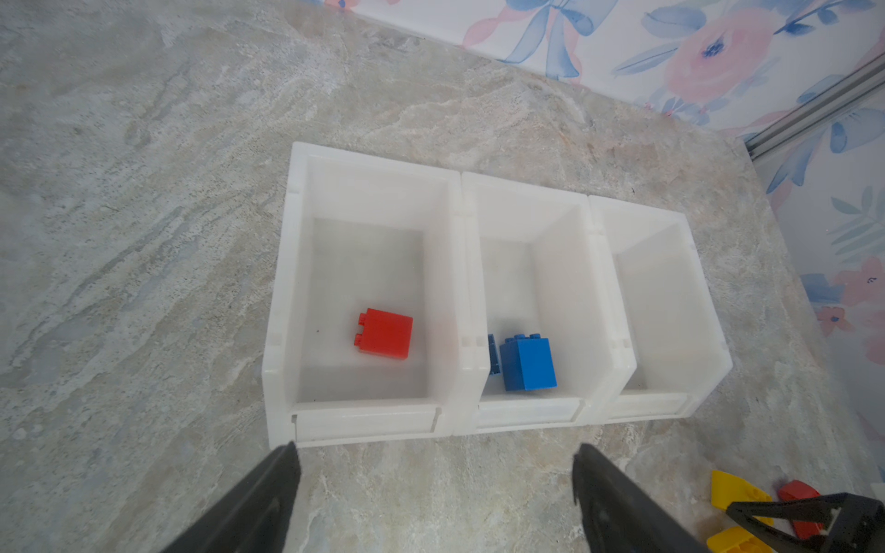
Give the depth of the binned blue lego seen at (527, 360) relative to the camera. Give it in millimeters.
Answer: 259 millimeters
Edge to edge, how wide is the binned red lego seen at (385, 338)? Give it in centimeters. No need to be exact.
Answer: 4 centimeters
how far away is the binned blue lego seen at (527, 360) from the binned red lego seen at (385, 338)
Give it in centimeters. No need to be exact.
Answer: 12 centimeters
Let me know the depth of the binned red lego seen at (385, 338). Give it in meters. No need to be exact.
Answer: 0.25 meters
